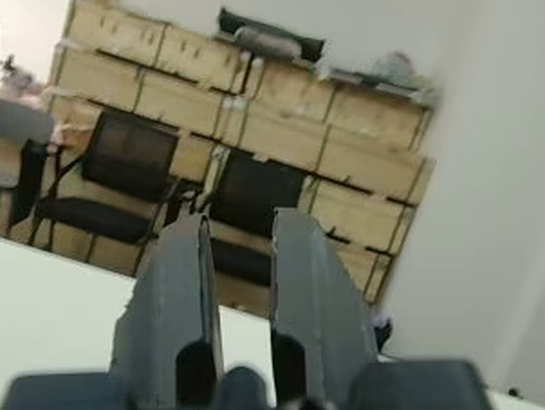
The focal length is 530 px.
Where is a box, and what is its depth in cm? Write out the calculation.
Location: (100, 27)
Endpoints: (71, 18), (157, 46)
Size in the image = √((157 - 71)² + (46 - 18)²) = 90 px
Physical size ≈ 52.8 cm
Depth = focal length × physical size / size in the image = 530 × 52.8 / 90 = 310.9 cm
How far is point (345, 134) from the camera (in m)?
2.737
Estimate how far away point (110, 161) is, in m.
2.629
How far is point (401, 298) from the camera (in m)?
2.682
